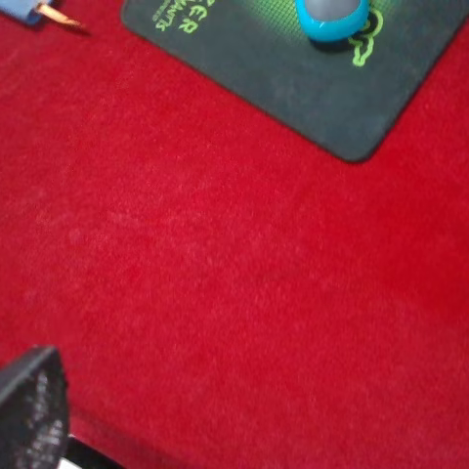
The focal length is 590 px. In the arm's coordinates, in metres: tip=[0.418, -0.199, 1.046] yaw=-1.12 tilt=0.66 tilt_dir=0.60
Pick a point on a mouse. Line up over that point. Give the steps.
Mouse: at (326, 20)
Spot straight below the gripper: (324, 393)
Offset right in the picture ~ 0.011 m
Offset up in the picture ~ 0.278 m
Picture right, in the arm's axes = (cos(yaw), sin(yaw)) = (cos(-1.12), sin(-1.12)) = (0.436, -0.900)
Picture up, in the arm's axes = (-sin(yaw), cos(yaw)) = (0.900, 0.436)
Move = offset right * picture right + offset up * picture up = 0.011 * (0.436, -0.900) + 0.278 * (0.900, 0.436) = (0.255, 0.111) m
Goal = tip + move = (0.418, -0.199) + (0.255, 0.111) = (0.673, -0.088) m
Distance to move = sqrt(0.255**2 + 0.111**2) = 0.278 m
Already lined up (within 0.02 m)? 0.278 >= 0.02, so no
